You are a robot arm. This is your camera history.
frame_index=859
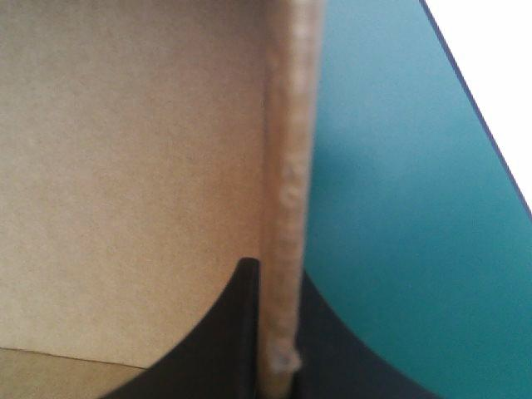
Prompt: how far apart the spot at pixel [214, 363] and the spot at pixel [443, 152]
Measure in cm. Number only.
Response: 14

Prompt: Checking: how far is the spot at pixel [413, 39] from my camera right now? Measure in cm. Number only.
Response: 16

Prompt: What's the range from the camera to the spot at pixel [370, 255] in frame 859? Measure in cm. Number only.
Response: 19

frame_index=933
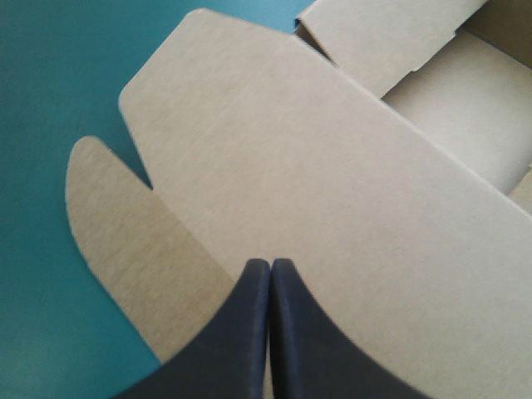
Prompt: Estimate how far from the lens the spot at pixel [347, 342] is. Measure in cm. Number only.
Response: 8

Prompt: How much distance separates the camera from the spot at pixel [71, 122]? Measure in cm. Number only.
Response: 45

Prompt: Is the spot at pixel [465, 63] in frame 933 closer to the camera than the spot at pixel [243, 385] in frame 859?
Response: no

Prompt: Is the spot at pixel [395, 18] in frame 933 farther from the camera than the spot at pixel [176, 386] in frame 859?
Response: yes

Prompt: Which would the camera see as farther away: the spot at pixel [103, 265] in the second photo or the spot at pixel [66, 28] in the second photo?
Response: spot at pixel [66, 28] in the second photo

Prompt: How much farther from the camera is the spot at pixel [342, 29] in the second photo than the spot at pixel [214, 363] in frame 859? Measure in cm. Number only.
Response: 28

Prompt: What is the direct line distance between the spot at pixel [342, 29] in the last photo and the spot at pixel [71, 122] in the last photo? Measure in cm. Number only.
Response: 30

